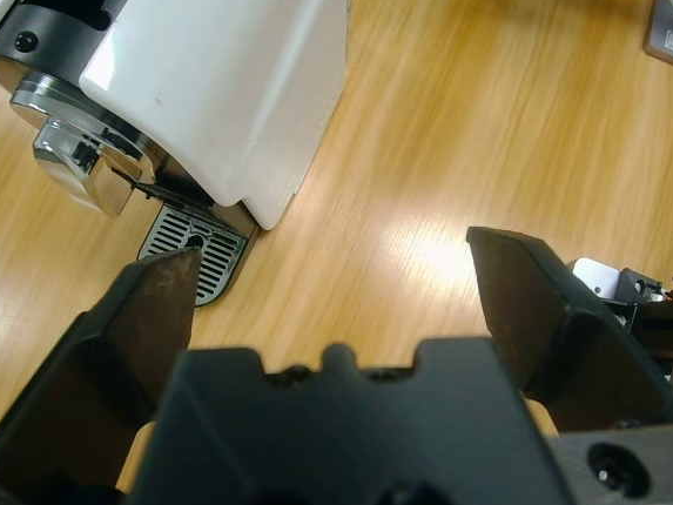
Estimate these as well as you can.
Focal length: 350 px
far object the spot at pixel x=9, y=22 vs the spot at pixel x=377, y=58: The spot at pixel x=377, y=58
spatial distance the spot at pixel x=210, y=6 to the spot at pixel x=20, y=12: 0.07 m
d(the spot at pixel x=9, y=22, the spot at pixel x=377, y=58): 0.32 m
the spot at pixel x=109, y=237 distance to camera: 0.34 m
